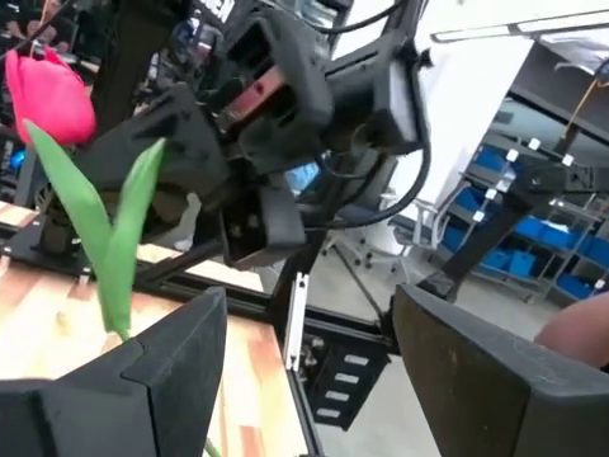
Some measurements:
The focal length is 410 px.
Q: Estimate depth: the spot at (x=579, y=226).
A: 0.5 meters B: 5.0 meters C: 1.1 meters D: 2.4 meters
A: B
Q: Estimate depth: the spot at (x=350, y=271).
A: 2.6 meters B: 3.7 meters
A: B
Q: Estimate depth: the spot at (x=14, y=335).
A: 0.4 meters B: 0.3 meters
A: A
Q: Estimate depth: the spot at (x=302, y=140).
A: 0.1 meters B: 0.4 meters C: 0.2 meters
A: C
